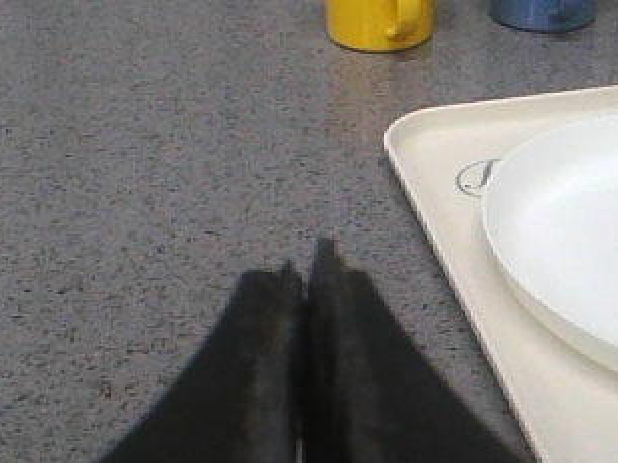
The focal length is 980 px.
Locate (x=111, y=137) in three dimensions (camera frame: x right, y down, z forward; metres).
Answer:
(-0.103, -0.049, 0.515)

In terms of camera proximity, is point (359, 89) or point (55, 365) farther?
point (359, 89)

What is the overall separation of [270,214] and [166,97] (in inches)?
5.57

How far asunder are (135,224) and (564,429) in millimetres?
207

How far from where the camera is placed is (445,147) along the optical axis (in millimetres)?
490

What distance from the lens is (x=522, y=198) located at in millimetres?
433

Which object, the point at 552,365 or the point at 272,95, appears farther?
the point at 272,95

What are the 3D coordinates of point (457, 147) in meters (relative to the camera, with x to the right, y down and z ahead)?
(0.074, -0.041, 0.489)

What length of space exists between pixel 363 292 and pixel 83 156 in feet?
1.334

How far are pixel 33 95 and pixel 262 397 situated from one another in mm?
506

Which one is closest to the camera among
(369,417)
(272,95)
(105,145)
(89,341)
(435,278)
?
(369,417)

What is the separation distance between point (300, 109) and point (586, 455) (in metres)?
0.269

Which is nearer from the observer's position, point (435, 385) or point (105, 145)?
point (435, 385)

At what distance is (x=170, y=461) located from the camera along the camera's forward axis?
79 mm

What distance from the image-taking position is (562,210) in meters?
0.435

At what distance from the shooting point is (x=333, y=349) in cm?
10.2

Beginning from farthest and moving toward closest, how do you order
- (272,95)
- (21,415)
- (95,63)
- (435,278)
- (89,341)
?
(95,63)
(272,95)
(435,278)
(89,341)
(21,415)

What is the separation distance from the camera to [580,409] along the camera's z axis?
338 millimetres

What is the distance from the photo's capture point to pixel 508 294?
1.279 ft

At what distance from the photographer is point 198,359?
0.100 m

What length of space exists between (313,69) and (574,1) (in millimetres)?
164

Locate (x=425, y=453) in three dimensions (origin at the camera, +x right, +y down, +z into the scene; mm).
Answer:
(9, 17, 81)

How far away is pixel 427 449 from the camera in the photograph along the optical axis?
8.1cm
